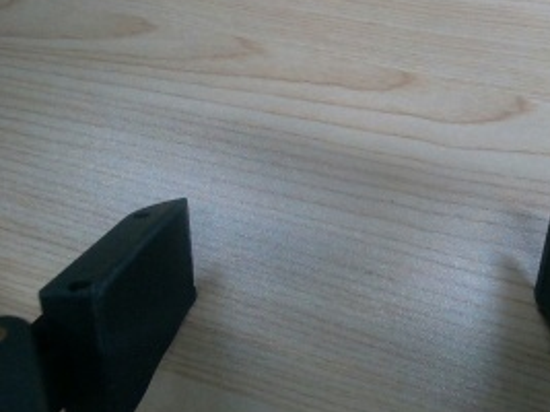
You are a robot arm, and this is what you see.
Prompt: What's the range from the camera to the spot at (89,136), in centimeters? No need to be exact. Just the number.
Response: 13

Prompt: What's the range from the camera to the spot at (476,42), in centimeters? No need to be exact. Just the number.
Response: 13

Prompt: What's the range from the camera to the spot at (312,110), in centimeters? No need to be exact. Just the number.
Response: 13

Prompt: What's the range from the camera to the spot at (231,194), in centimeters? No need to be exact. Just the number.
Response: 12

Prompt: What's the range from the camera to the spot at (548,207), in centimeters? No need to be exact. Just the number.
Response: 11

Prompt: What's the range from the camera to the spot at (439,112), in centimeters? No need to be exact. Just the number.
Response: 12

